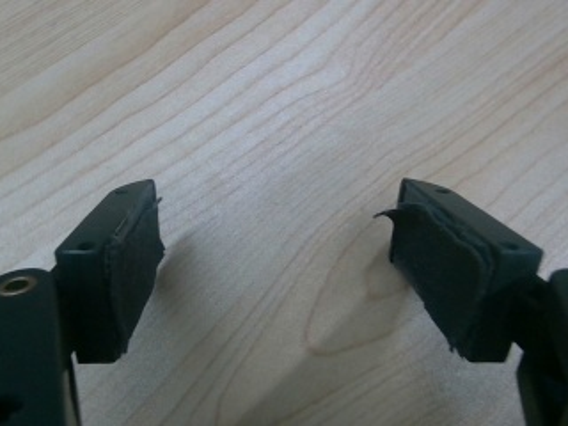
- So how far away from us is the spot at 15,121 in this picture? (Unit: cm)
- approx. 12.6 cm
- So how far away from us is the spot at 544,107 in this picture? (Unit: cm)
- approx. 13.3 cm
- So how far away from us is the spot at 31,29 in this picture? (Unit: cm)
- approx. 14.3 cm
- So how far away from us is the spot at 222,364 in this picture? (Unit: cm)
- approx. 10.0 cm
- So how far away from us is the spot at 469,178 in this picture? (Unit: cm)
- approx. 12.3 cm
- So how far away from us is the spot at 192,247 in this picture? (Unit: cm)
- approx. 11.1 cm
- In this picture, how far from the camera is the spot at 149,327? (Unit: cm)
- approx. 10.3 cm
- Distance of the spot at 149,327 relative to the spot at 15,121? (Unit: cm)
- approx. 8.9 cm
